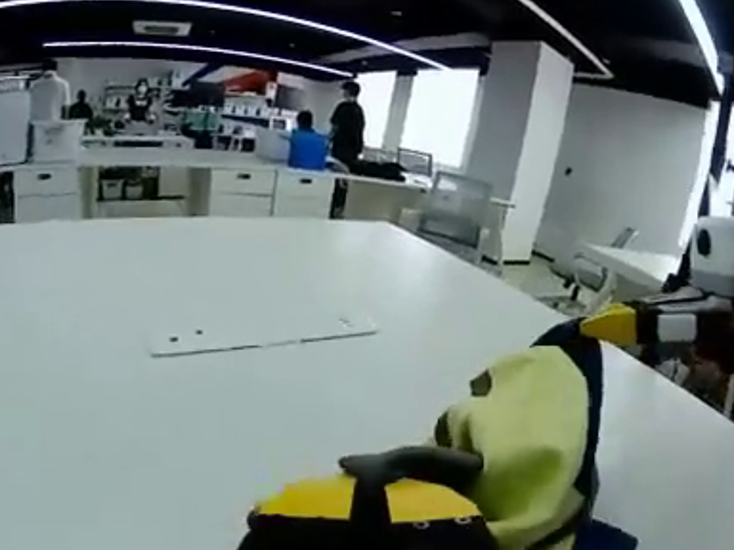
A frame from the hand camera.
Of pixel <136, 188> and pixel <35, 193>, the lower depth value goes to pixel <35, 193>.
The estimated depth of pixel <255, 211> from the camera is 233 centimetres.
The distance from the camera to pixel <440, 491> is 10 centimetres.
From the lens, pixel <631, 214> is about 405 centimetres away.
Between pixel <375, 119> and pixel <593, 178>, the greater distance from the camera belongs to pixel <375, 119>.
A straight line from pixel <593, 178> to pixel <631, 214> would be 70 centimetres long.
